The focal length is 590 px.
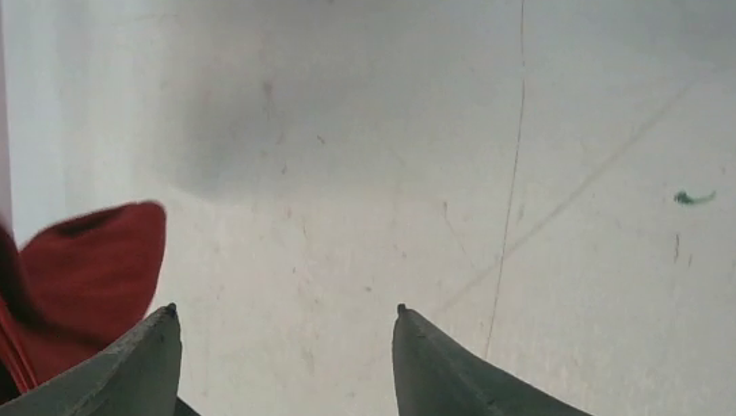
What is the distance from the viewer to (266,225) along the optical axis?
15.03 inches

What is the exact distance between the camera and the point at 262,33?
0.367 meters

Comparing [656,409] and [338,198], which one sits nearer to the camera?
[656,409]

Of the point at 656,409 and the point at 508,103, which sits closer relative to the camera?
the point at 656,409

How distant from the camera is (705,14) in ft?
0.720

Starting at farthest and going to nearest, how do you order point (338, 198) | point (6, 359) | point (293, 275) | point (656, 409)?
point (293, 275) → point (338, 198) → point (656, 409) → point (6, 359)

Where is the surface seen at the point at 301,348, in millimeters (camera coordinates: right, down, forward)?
(-43, 91, 370)

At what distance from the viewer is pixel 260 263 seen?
390 millimetres

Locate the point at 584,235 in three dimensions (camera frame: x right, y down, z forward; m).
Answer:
(0.087, 0.012, 0.251)

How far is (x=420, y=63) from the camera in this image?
295 mm

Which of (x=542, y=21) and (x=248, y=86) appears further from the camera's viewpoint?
(x=248, y=86)

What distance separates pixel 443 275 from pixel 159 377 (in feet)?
0.652

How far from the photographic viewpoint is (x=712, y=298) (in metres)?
0.224

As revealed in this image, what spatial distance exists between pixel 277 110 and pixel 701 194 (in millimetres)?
231

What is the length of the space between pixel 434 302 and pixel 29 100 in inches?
22.28

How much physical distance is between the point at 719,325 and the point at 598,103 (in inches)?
3.65

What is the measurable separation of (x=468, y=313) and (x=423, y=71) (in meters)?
0.120

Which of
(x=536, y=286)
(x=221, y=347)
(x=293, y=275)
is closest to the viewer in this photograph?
(x=536, y=286)

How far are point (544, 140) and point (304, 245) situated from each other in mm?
160

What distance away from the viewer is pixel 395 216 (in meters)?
0.312

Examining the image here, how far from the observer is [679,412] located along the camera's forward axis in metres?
0.233

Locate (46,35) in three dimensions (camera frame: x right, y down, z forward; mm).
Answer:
(-337, -181, 586)

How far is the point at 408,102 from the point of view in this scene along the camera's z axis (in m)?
0.301
